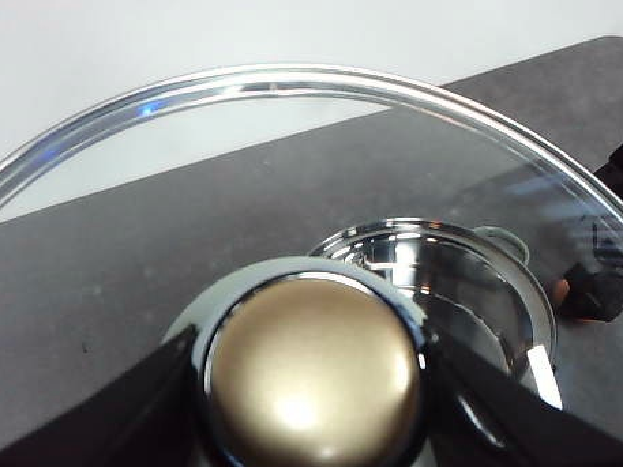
how far is it the spot at pixel (70, 267) to the spot at pixel (211, 353)
[1] 13.5 inches
[2] 61.9 inches
[3] 28.9 inches
[4] 132.4 inches
3
Tell me the distance from the viewpoint to the spot at pixel (584, 366).
[1] 45.5 inches
[2] 25.9 inches
[3] 14.8 inches
[4] 8.4 inches
2
Looking at this photo, what's the depth of the spot at pixel (207, 17)?
[1] 17.7 inches
[2] 54.6 inches
[3] 95.9 inches
[4] 31.0 inches
4
